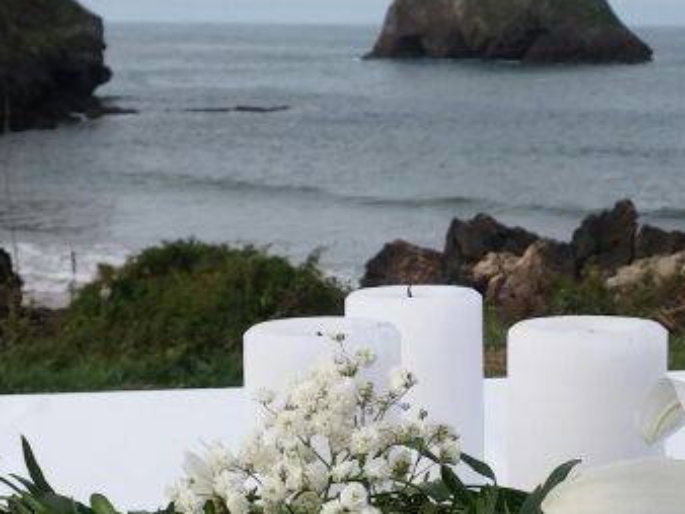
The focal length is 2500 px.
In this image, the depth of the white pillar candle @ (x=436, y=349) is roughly 1107 millimetres.
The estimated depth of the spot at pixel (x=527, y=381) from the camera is 1072 millimetres.
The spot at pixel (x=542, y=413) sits 1069 millimetres from the camera.
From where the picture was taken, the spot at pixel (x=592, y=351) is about 1058 millimetres away.
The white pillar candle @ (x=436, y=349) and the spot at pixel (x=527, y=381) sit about 53 millimetres from each other.
